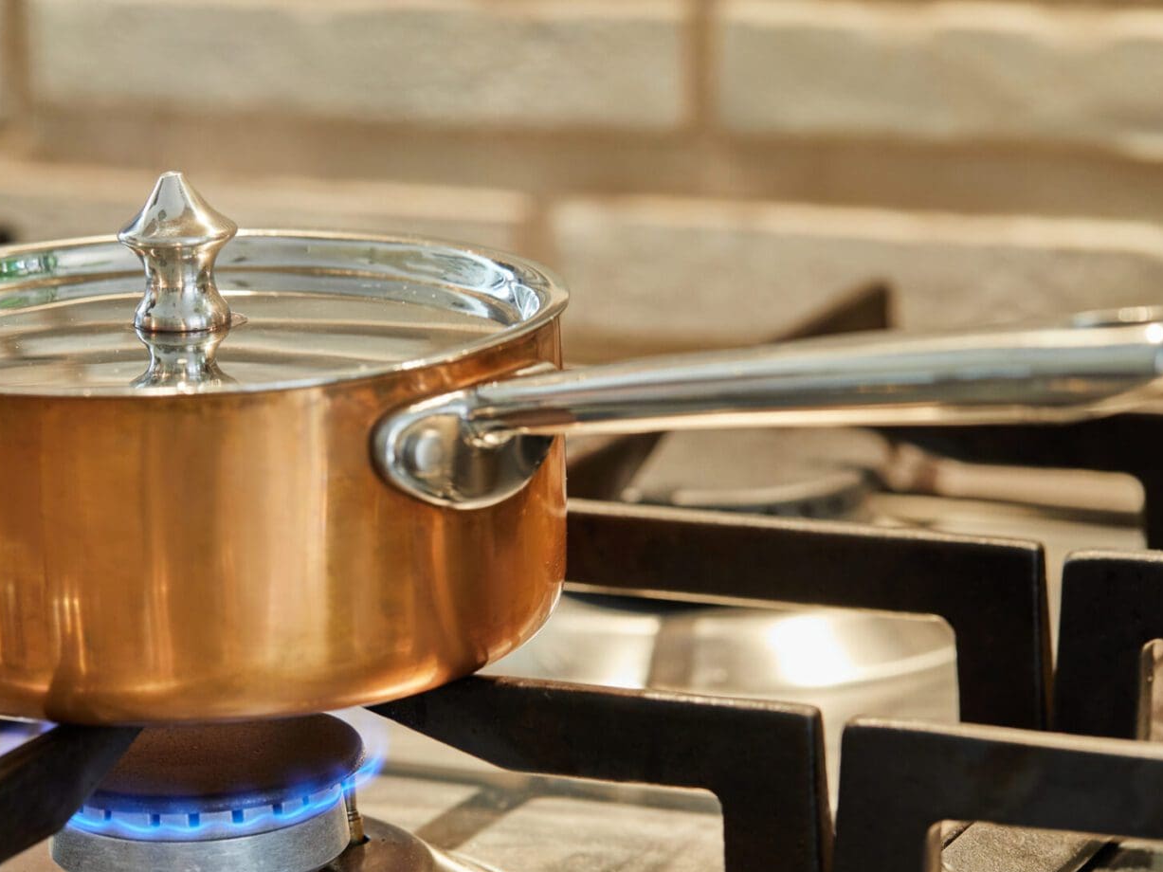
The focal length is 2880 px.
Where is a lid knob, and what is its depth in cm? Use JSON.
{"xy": [178, 258], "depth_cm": 59.2}
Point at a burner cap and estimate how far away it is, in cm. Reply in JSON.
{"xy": [218, 810], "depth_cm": 57.9}
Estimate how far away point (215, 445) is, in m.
0.52
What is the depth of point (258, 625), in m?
0.53
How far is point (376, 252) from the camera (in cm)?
66.5
